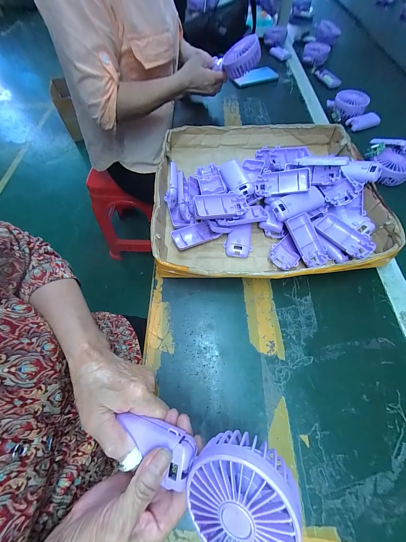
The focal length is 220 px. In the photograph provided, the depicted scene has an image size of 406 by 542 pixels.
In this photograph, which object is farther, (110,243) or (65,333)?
(110,243)

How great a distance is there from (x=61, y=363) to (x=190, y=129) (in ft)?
1.734

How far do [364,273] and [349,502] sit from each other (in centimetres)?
31.8

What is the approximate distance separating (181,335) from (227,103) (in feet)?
2.312

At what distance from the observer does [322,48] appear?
2.619ft

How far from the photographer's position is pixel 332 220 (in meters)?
0.398

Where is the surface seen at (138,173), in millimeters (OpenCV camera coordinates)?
(-220, -331, 748)

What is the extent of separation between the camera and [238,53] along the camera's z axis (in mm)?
533

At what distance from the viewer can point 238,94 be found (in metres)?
0.732

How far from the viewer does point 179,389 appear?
0.994 feet

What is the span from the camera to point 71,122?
1862 mm

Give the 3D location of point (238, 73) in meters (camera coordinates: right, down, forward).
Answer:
(0.088, -0.489, 0.545)

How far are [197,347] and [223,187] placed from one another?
11.38 inches

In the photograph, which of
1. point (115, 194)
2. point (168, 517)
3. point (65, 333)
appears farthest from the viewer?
point (115, 194)

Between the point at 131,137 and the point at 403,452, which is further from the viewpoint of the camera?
the point at 131,137

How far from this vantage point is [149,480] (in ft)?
0.591

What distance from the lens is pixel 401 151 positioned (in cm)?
49.9

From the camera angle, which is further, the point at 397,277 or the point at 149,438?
the point at 397,277

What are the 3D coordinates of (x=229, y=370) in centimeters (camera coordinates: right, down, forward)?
(3.8, 14.3, 31.6)

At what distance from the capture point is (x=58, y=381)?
0.782 ft

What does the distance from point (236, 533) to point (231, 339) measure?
0.197m

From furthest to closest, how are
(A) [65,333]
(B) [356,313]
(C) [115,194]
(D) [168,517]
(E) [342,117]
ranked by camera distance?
(C) [115,194] → (E) [342,117] → (B) [356,313] → (A) [65,333] → (D) [168,517]

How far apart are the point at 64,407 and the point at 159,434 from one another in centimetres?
12.3
